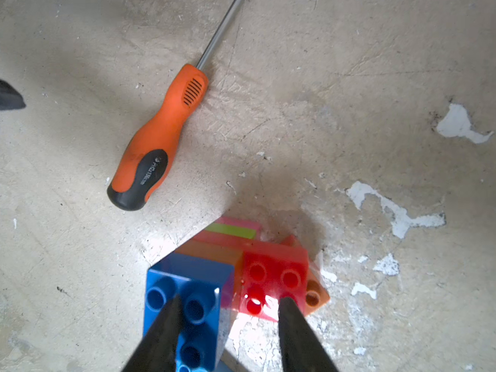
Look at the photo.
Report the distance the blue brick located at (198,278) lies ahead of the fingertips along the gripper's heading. 0.006 m forward.
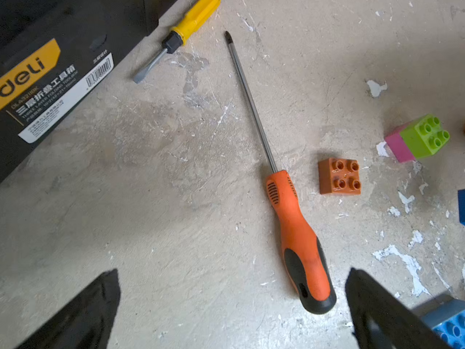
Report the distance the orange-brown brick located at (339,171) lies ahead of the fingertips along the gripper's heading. 0.136 m forward.
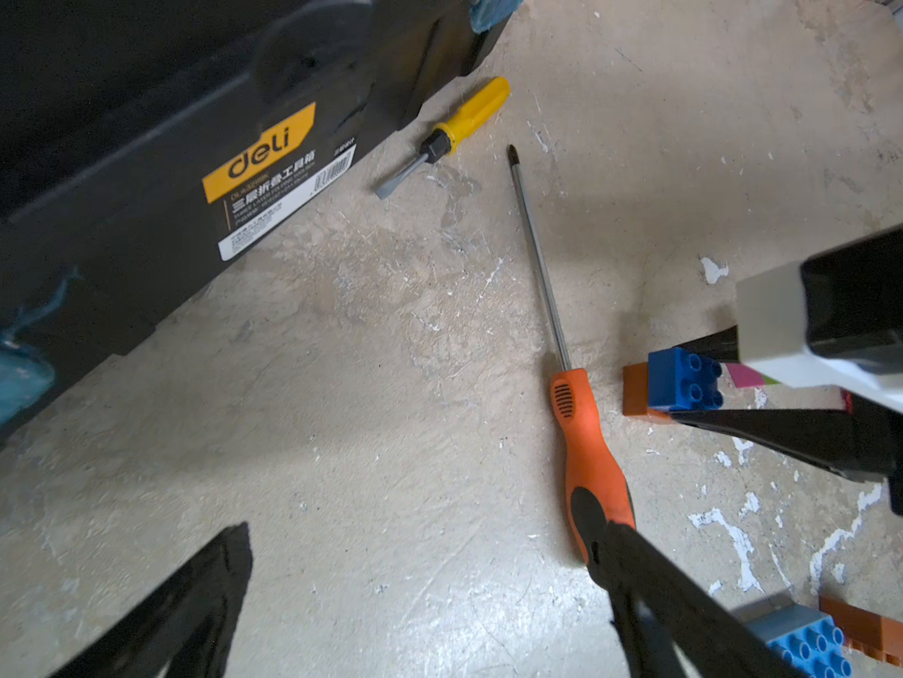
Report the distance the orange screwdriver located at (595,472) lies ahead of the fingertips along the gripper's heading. 0.087 m forward.
